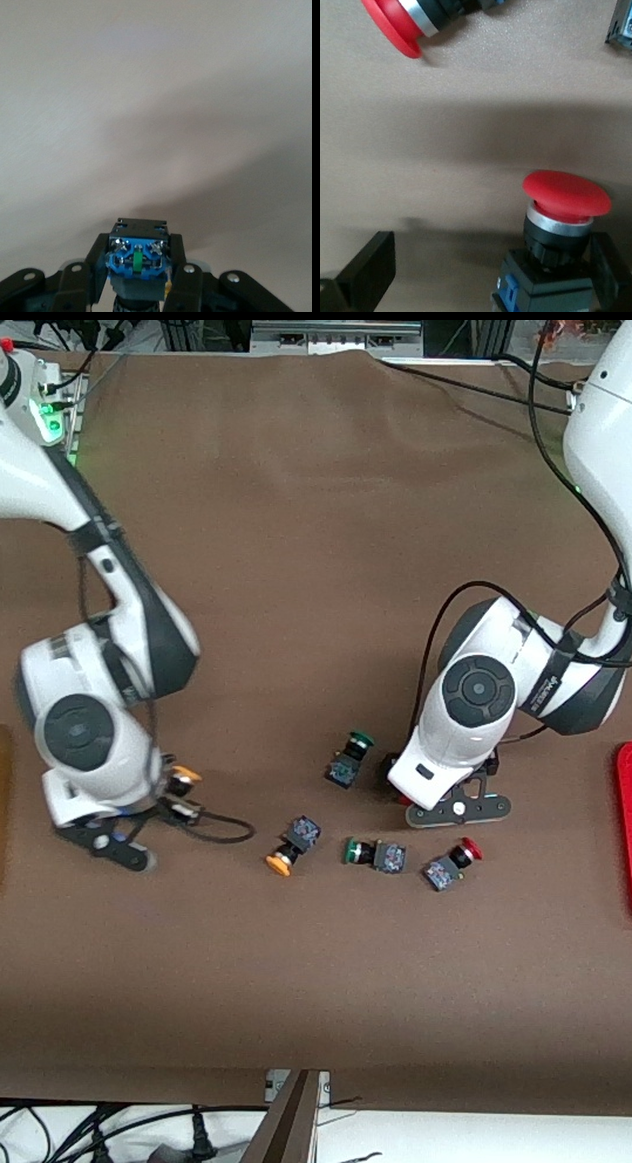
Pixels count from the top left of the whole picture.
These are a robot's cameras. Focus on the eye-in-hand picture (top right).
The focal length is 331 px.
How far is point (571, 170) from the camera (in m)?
0.162
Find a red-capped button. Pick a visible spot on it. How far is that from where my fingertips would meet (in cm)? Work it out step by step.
Where the fingertips would meet: at (492, 239), depth ≈ 16.4 cm
Red-capped button: at (566, 196), depth ≈ 13.6 cm
Ahead = object depth - fingertip depth = 13.6 - 16.4 = -2.8 cm
Right of the fingertips ≈ 3.3 cm
Down from the fingertips ≈ -2.9 cm
Distance = √(ahead² + right² + down²) = √((-2.8)² + 3.3² + (-2.9)²) = 5.2 cm
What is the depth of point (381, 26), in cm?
12.1
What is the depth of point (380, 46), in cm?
15.3
